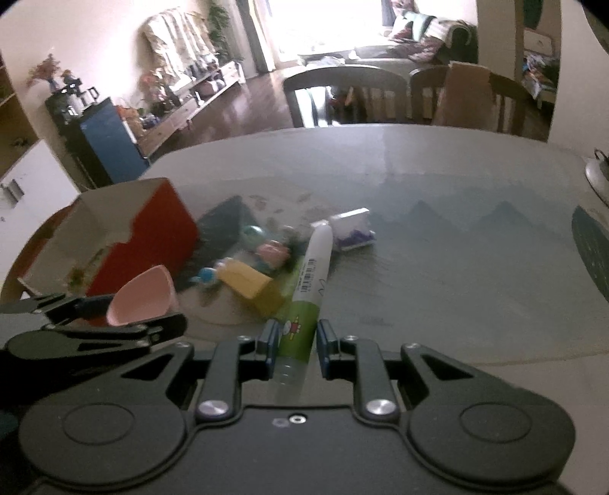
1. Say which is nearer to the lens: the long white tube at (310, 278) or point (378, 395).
Point (378, 395) is closest.
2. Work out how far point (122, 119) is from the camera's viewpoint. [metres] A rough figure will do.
Depth: 1.99 m.
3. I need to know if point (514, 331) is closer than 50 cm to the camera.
Yep
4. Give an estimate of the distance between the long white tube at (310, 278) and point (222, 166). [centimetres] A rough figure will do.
Close to 46 cm.
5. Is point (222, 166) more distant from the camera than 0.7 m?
Nope
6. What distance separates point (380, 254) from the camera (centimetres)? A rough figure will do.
The camera is 32 cm from point (380, 254).
